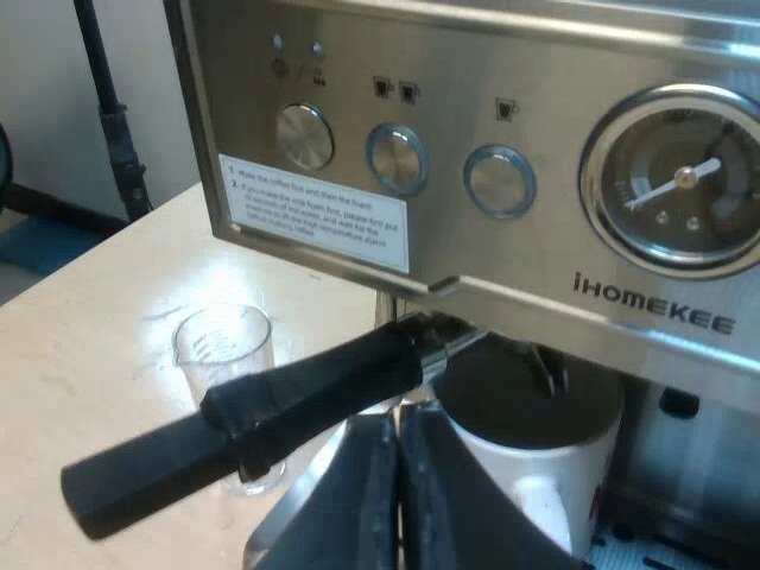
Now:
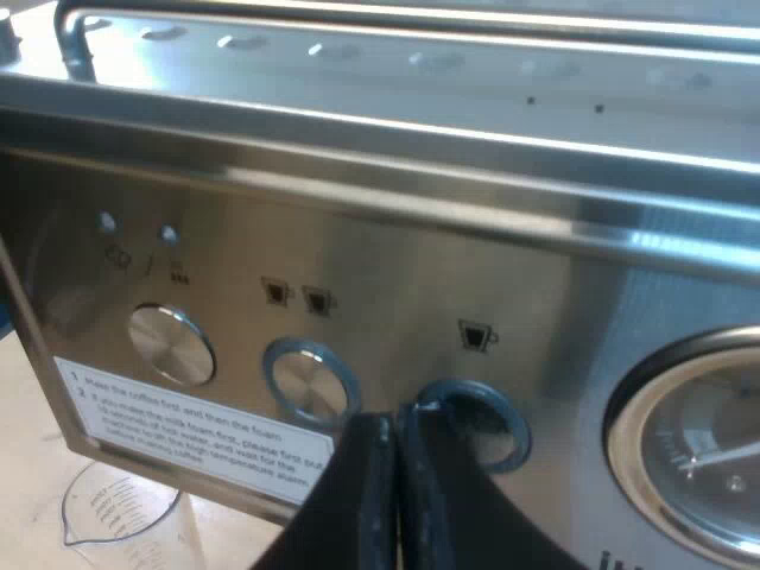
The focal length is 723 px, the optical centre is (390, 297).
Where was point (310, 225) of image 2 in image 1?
[410, 35]
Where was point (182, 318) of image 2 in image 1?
[316, 113]
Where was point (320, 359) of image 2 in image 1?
[405, 138]
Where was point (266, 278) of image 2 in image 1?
[376, 77]
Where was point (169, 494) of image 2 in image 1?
[257, 341]
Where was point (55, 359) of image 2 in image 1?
[219, 156]
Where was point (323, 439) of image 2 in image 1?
[400, 204]
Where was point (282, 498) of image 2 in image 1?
[365, 259]
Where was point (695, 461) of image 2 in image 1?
[636, 200]
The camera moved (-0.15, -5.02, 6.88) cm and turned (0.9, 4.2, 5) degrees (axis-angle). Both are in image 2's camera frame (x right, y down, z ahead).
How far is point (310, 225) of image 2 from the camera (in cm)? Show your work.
In image 1: (410, 35)
Lens distortion: small
With the camera's turn undone = (410, 35) rotated by (-0.9, -4.2, -5) degrees = (335, 49)
Shift in y = 49 − 225 = -176 px
Pixels from centre = 49 − 297 = -248 px
Depth = (focal length × move down − pixels from centre × move ahead) ÷ shift = (723 × (-5.02) − (-248) × 6.88) ÷ (-176) = (-3629.46 − (-1706.24)) ÷ (-176) = -1923.22 ÷ (-176) = 10.9 cm
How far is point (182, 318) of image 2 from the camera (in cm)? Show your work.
In image 1: (316, 113)
Lens distortion: small
With the camera's turn undone = (316, 113) rotated by (-0.9, -4.2, -5) degrees = (247, 133)
Shift in y = 133 − 318 = -185 px
Pixels from centre = 133 − 297 = -164 px
Depth = (focal length × move down − pixels from centre × move ahead) ÷ shift = (723 × (-5.02) − (-164) × 6.88) ÷ (-185) = (-3629.46 − (-1128.32)) ÷ (-185) = -2501.14 ÷ (-185) = 13.5 cm
